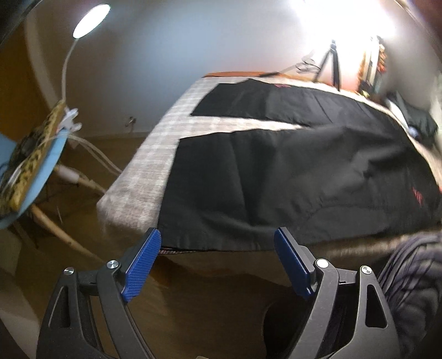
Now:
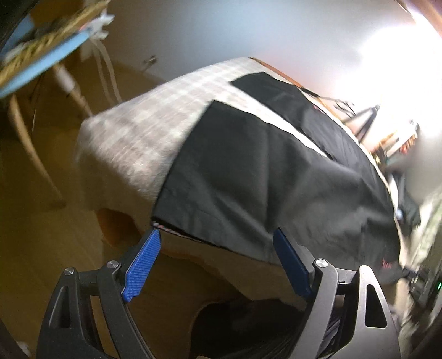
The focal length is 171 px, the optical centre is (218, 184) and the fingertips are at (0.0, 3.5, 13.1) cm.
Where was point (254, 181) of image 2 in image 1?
[230, 189]
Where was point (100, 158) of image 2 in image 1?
[117, 224]
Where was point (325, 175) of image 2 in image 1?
[298, 148]
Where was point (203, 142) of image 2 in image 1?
[180, 179]
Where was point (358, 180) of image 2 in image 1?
[341, 130]
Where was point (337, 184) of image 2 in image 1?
[316, 148]
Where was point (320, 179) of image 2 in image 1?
[293, 154]
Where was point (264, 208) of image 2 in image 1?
[243, 206]
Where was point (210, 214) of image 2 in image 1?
[198, 230]
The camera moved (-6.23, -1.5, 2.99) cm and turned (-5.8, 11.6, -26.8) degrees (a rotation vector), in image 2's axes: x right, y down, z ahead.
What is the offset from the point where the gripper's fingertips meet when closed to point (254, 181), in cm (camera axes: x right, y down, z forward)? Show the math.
Same point in image 1: (230, 189)
Lens distortion: small
With the camera's turn undone = (230, 189) rotated by (5.8, -11.6, 26.8) degrees = (197, 169)
Parallax in x = 197 - 254 = -57 px
Pixels from centre = 197 - 218 = -21 px
Depth = (focal length · move right - pixels from centre · move ahead) / parallax = (171 · (-6.23) - (-21) · 2.99) / (-57) = (-1065.33 - (-62.79)) / (-57) = -1002.54 / (-57) = 17.6 cm
Right of the camera = (x - centre x) · depth / focal length = (254 - 218) · 17.6 / 171 = 3.7 cm
Down from the camera = (y - centre y) · depth / focal length = (181 - 184) · 17.6 / 171 = -0.3 cm
Offset = (right, down, depth) - fingertips = (3.7, -0.3, 17.6) - (0.0, 3.5, 13.1) = (3.7, -3.8, 4.5) cm
Between the fingers? no
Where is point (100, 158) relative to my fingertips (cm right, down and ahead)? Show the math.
Same point in image 1: (117, 224)
Lens distortion: noticeable, but triangulation still works here
With the camera's turn undone = (117, 224) rotated by (5.8, -11.6, 26.8) degrees = (60, 145)
Parallax in x = 60 - 100 = -40 px
Pixels from centre = 60 - 218 = -158 px
Depth = (focal length · move right - pixels from centre · move ahead) / parallax = (171 · (-6.23) - (-158) · 2.99) / (-40) = (-1065.33 - (-472.42)) / (-40) = -592.91 / (-40) = 14.8 cm
Right of the camera ≈ -12.5 cm
Down from the camera ≈ -2.8 cm
Offset = (right, down, depth) - fingertips = (-12.5, -2.8, 14.8) - (0.0, 3.5, 13.1) = (-12.5, -6.3, 1.7) cm
Between the fingers? no
